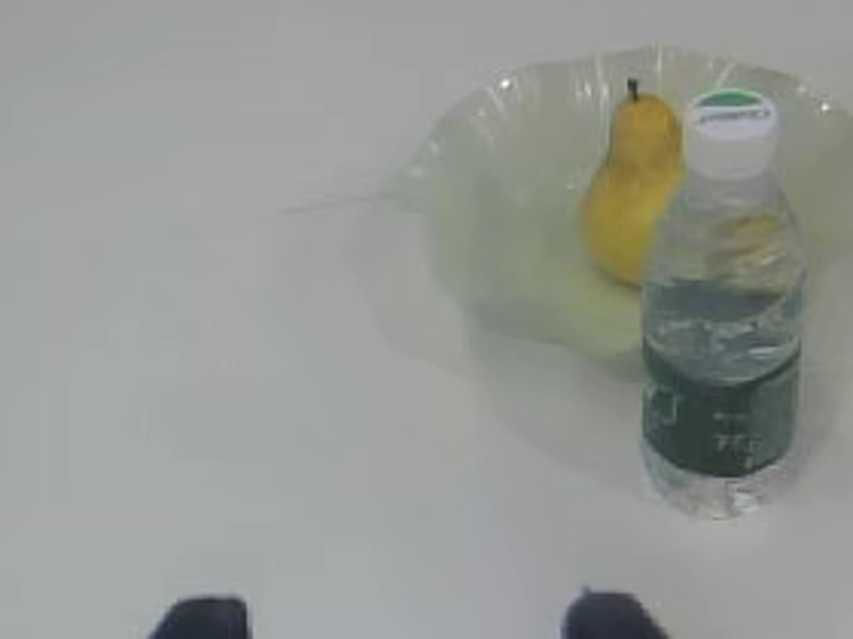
Prompt: check: width of the bottle located at (726, 254) < 3in? True or false?
Response: True.

